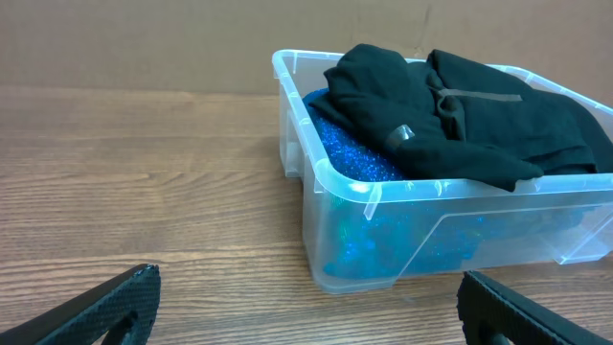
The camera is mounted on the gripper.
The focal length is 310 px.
Relative to the camera, is pixel (157, 92) nearer than pixel (398, 316)? (Y/N)
Answer: N
What is the depth value of pixel (220, 250)?
Answer: About 29.6cm
Compute the depth of pixel (569, 151) in camera coordinates.
Answer: About 24.1cm
Is distance camera to pixel (541, 287) smaller than 60cm? (Y/N)
Answer: Y
Pixel (164, 127) is how far from the camera?
Answer: About 46.3cm
Camera-to-pixel (132, 297) range?
Answer: About 8.2cm
